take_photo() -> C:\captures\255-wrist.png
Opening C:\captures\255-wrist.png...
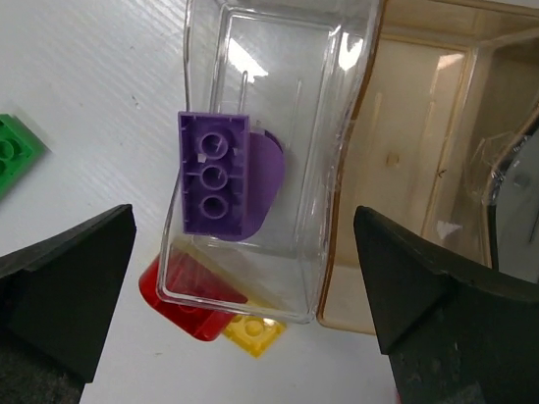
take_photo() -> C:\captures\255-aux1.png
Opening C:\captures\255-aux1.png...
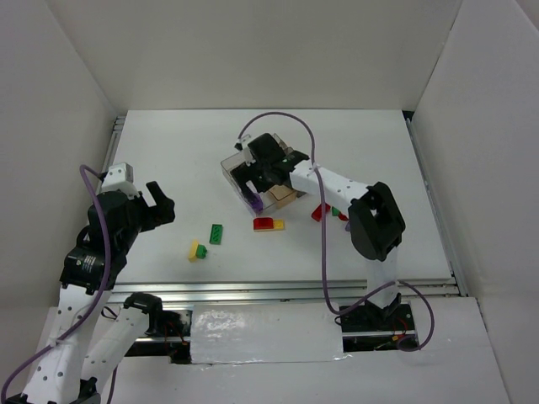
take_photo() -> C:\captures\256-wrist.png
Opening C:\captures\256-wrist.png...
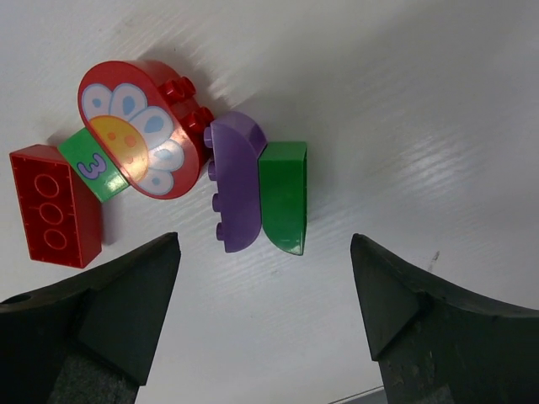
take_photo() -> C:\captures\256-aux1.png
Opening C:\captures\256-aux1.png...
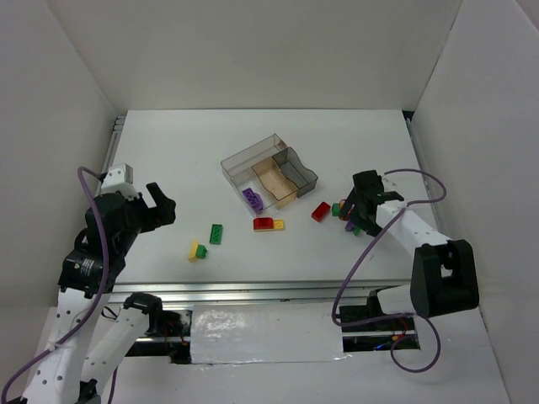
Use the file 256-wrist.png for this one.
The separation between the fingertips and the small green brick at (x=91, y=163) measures 0.087 metres.
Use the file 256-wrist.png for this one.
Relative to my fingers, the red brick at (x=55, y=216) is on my left.
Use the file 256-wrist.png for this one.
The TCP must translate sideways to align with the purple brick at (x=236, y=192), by 0.013 metres to the left.
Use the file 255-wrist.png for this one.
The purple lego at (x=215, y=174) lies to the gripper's left.
